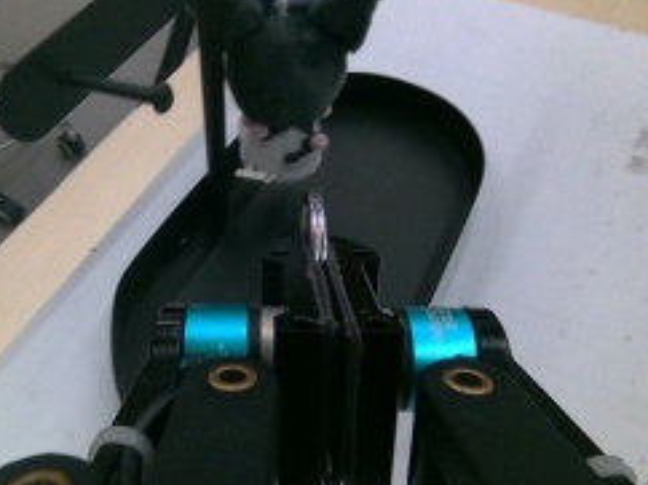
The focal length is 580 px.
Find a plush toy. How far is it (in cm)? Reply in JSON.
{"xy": [293, 33], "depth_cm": 27.9}
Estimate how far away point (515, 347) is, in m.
0.320
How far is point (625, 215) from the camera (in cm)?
37.1
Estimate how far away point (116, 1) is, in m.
0.192
